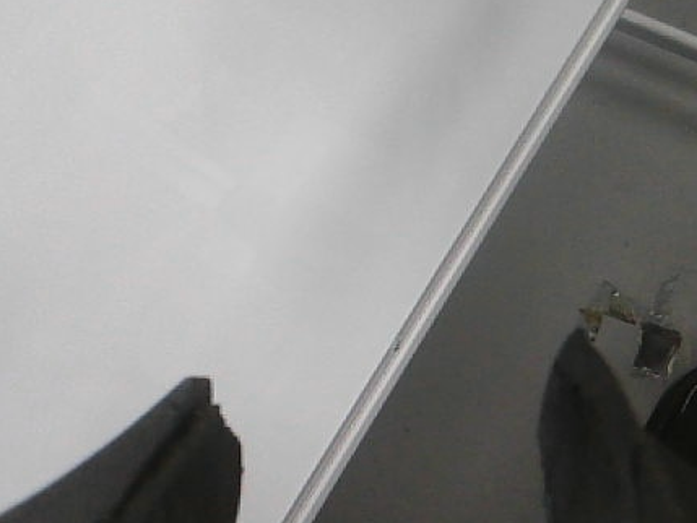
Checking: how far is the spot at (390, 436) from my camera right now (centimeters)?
107.3

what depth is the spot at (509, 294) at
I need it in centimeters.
111.5

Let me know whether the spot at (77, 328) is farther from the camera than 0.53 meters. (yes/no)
no

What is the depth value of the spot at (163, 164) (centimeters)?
32.6

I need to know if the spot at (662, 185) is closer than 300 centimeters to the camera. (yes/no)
yes

